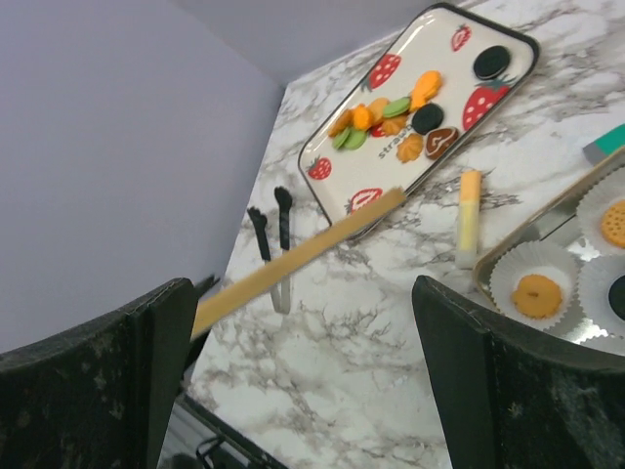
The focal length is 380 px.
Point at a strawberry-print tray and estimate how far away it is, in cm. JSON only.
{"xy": [445, 38], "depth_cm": 58.0}
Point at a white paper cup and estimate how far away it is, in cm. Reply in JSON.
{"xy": [606, 192], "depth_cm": 34.4}
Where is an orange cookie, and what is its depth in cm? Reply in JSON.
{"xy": [537, 297], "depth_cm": 35.9}
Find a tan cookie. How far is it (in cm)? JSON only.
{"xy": [344, 121], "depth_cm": 63.5}
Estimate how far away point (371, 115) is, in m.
0.604
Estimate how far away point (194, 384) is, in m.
0.724
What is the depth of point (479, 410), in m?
0.088
